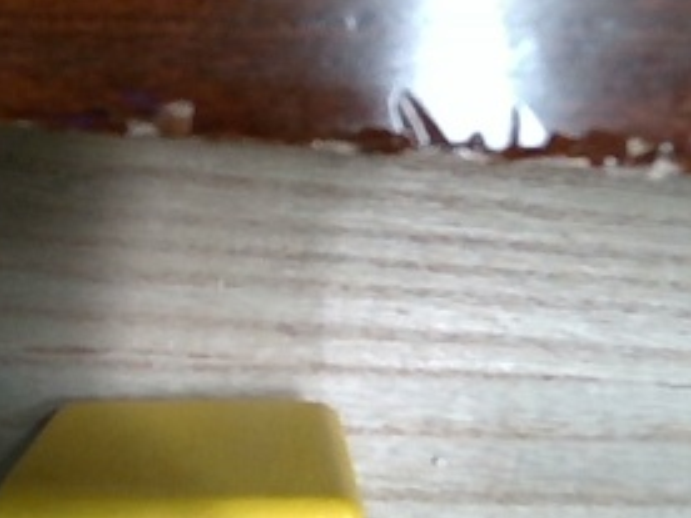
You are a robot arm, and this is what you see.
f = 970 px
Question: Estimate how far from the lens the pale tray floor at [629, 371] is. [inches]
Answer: approx. 7.5in

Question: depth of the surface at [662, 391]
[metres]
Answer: approx. 0.193m

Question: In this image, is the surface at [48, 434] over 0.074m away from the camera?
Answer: yes

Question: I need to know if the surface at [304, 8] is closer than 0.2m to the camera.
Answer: yes

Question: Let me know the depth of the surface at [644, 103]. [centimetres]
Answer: approx. 9.3cm

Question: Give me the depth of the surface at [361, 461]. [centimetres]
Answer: approx. 18.4cm

